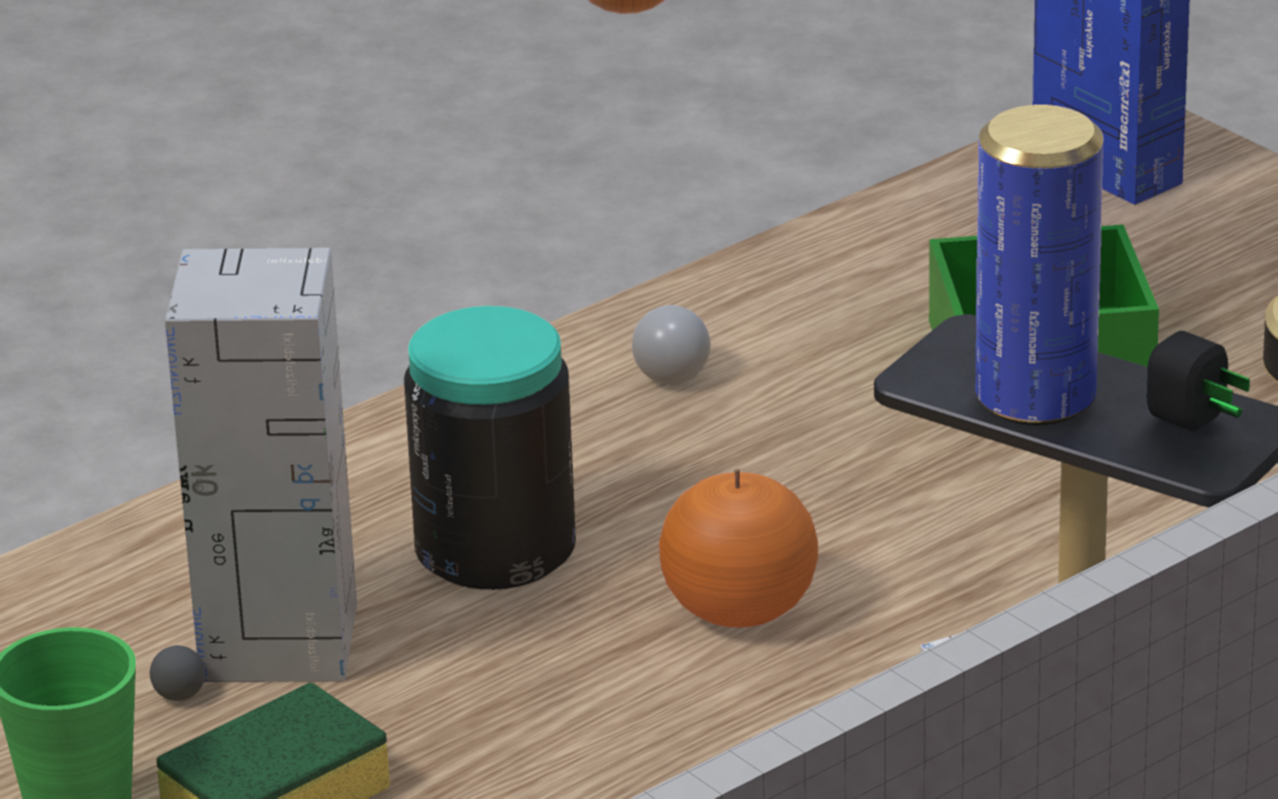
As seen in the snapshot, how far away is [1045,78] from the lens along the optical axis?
259.1 cm

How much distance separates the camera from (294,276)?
2.105 metres

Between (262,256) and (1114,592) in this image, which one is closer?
(1114,592)

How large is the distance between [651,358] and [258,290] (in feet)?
1.142

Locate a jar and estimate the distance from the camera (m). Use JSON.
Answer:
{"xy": [489, 447], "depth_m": 2.192}

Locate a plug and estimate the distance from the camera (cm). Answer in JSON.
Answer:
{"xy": [1191, 382], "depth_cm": 191.9}

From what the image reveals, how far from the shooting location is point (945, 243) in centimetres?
243.2

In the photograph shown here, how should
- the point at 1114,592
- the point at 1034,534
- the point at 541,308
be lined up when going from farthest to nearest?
1. the point at 541,308
2. the point at 1034,534
3. the point at 1114,592

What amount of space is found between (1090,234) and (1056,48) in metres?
0.683

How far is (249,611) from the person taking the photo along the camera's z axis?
215.5 centimetres

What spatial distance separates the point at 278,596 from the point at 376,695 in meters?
0.069

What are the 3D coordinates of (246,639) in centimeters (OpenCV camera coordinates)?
(-19.1, 11.7, 216.4)

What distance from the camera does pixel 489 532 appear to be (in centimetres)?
221.7

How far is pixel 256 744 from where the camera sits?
2.076 m

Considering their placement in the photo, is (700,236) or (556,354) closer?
(556,354)

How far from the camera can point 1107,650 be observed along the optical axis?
1.729m

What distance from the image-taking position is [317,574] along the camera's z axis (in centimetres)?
214.3

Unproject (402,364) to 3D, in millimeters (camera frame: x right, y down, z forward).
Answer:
(-205, -31, 3873)

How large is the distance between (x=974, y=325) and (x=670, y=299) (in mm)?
486
